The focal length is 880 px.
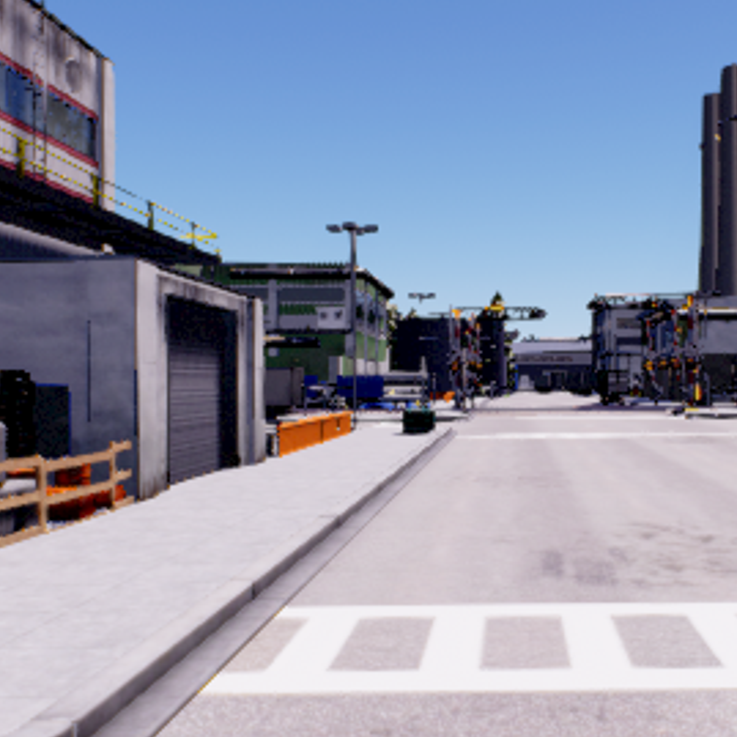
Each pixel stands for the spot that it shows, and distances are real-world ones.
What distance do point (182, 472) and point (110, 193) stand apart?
17.7 metres

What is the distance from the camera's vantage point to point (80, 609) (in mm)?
9857

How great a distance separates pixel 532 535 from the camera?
14.6 meters

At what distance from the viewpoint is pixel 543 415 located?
214 ft

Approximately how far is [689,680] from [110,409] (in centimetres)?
1389

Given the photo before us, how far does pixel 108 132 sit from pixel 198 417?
17390 mm

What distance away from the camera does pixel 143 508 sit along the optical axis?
17.7 m

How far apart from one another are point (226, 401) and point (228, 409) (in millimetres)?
242

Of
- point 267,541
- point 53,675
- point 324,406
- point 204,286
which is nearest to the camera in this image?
point 53,675

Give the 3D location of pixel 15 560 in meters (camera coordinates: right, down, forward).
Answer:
(-4.65, 2.65, 12.84)

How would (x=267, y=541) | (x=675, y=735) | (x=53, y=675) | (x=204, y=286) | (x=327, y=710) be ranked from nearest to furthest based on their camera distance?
(x=675, y=735) < (x=327, y=710) < (x=53, y=675) < (x=267, y=541) < (x=204, y=286)

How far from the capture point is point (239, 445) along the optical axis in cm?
2564

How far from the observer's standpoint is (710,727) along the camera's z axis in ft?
20.4

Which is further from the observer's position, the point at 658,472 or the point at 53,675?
the point at 658,472

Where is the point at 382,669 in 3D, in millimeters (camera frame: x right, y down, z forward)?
(182, 2786, 8072)

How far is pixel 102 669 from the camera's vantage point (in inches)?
301

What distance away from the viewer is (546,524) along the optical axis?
15.6 metres

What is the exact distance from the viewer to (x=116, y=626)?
29.9 ft

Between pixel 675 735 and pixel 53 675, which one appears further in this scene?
pixel 53 675

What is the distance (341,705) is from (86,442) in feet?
42.2

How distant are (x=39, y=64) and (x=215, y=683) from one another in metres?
28.7

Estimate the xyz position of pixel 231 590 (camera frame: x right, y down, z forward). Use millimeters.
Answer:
(-1460, 2549, 10303)
